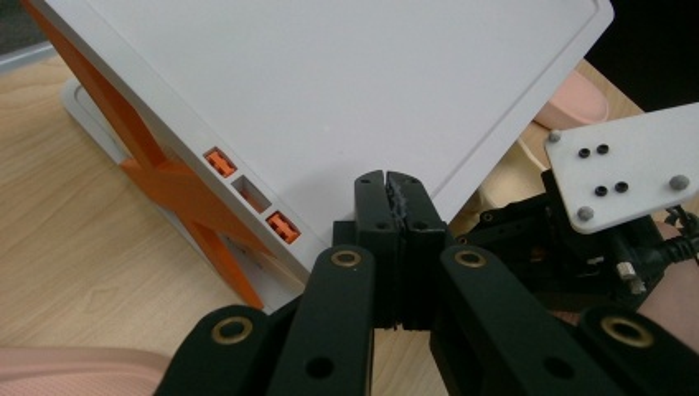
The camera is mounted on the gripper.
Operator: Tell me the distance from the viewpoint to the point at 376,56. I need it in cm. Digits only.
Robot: 14.0
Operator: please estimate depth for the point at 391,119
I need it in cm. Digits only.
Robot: 13.0
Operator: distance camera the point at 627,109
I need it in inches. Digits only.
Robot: 18.6
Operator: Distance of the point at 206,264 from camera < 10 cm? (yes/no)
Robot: no
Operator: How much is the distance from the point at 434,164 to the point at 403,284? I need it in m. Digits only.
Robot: 0.057
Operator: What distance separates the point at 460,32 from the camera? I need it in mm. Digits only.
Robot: 161
